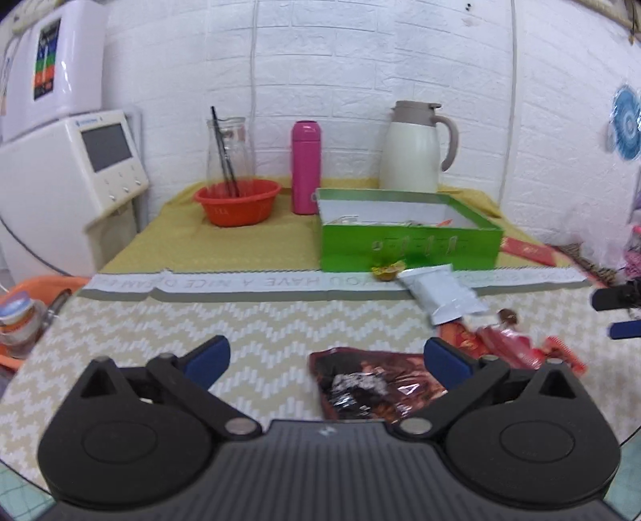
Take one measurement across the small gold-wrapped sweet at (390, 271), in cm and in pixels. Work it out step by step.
Real size ≈ 4.4 cm
Edges: (373, 276), (406, 268)
Apparent size = √((406 - 373)² + (276 - 268)²) = 34 px
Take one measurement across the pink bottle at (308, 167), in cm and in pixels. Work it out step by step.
Real size ≈ 6.1 cm
Edges: (291, 167), (321, 167)
Apparent size = 321 - 291 = 30 px
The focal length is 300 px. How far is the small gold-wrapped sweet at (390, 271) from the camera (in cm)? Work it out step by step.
Distance = focal length × real size / apparent size = 300 × 4.4 / 34 = 38.8 cm
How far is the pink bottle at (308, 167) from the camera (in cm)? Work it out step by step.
Distance = focal length × real size / apparent size = 300 × 6.1 / 30 = 61.0 cm
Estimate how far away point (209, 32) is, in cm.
48.0
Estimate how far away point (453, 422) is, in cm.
6.2
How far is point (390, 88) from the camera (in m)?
0.585
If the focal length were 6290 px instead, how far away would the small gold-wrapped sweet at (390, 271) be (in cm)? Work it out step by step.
Distance = focal length × real size / apparent size = 6290 × 4.4 / 34 = 814.0 cm
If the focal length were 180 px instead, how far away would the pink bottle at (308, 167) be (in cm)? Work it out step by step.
Distance = focal length × real size / apparent size = 180 × 6.1 / 30 = 36.6 cm
